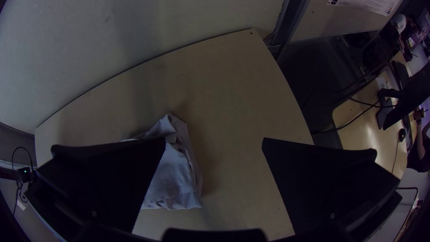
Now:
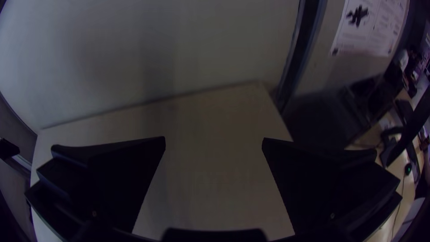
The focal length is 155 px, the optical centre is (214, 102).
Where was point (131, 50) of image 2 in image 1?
[103, 16]
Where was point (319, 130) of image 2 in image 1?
[313, 75]
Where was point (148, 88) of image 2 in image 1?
[131, 51]
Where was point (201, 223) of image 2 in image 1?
[208, 189]
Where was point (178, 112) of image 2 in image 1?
[167, 71]
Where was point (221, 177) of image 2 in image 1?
[222, 137]
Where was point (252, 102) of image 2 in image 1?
[248, 52]
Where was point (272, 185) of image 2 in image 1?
hidden
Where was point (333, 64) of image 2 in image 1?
[332, 13]
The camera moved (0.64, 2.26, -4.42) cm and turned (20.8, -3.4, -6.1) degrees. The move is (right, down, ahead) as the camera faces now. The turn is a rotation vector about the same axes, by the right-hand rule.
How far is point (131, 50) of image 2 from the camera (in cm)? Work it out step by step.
Match in image 1: (103, 16)
Lens distortion: too large to triangulate
Estimated depth ~ 35.6 cm
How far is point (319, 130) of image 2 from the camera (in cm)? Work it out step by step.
Match in image 1: (313, 75)
Lens distortion: too large to triangulate
Estimated depth ~ 130.5 cm
